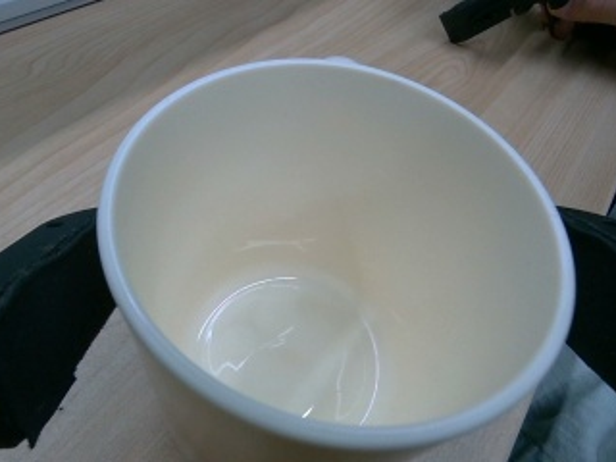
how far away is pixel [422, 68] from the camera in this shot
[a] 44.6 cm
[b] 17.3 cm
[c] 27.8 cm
[c]
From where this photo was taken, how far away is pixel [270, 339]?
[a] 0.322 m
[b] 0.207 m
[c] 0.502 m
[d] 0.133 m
[d]
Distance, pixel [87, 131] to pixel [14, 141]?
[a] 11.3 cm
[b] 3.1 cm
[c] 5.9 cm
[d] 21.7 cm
[b]
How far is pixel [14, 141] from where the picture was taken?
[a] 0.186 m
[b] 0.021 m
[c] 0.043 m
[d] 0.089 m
[a]
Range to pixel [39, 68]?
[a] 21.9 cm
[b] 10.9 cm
[a]
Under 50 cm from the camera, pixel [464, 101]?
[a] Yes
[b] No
[a]
